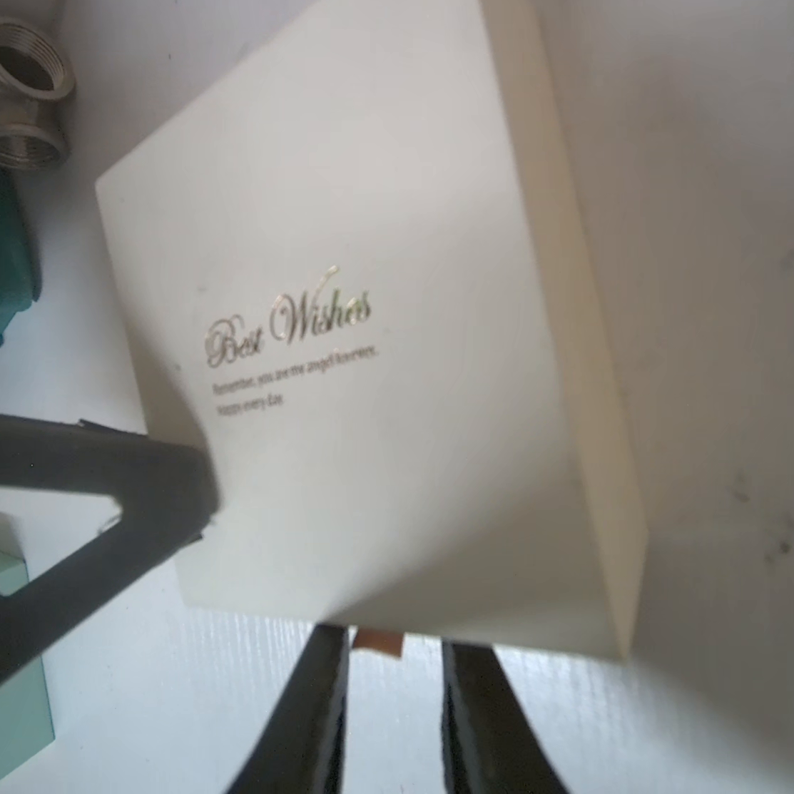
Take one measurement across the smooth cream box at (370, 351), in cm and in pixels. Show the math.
Actual size ≈ 9.1 cm
Endpoints: (299, 18), (431, 633)
Apparent size = √((431 − 299)² + (633 − 18)²) = 629 px
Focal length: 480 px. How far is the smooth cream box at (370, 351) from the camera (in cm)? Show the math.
Depth = focal length × actual size / apparent size = 480 × 9.1 / 629 = 6.9 cm
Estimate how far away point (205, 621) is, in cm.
15.3
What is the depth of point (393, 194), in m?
0.070
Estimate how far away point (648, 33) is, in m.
0.074
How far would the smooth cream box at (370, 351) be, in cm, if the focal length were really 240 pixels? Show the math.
Depth = focal length × actual size / apparent size = 240 × 9.1 / 629 = 3.5 cm
